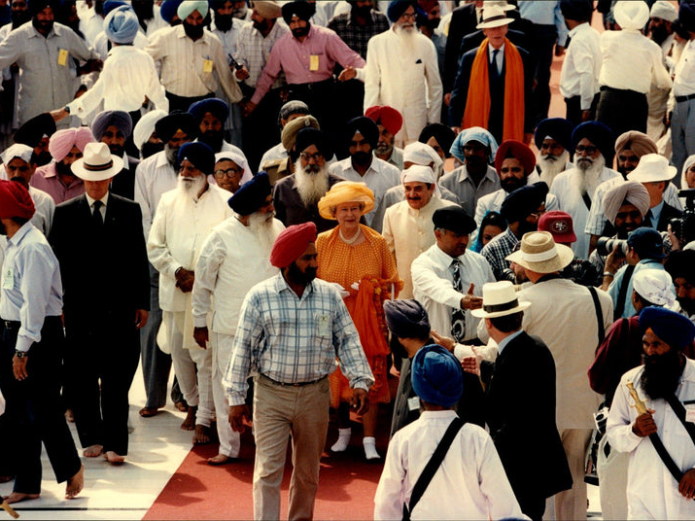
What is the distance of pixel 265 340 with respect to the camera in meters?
12.3

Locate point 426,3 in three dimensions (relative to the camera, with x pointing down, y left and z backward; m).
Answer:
(-2.64, -0.81, -25.22)

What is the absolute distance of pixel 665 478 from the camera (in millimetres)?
10850

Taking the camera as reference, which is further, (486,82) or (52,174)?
(486,82)

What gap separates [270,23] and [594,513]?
31.9 feet

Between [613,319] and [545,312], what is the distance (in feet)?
3.91

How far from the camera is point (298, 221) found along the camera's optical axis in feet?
53.8

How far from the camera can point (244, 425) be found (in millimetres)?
12389

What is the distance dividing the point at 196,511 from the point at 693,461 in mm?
3970

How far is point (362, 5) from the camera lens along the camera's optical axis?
22.9m

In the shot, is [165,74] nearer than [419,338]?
No

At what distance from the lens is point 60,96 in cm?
2280

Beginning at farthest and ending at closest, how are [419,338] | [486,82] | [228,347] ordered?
[486,82] > [228,347] > [419,338]

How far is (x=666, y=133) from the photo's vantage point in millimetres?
23763

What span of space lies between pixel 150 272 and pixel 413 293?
2.68 meters

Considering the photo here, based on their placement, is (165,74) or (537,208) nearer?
(537,208)

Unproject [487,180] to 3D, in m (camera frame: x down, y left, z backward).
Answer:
(-0.59, -1.02, -17.99)

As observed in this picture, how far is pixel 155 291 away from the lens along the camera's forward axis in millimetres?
17104

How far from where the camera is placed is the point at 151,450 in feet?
51.1

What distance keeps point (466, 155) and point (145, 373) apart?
9.49 feet

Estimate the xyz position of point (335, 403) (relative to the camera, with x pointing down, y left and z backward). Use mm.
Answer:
(881, 72, -15101)

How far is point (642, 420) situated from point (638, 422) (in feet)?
0.12

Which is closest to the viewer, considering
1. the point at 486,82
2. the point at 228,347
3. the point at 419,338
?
the point at 419,338
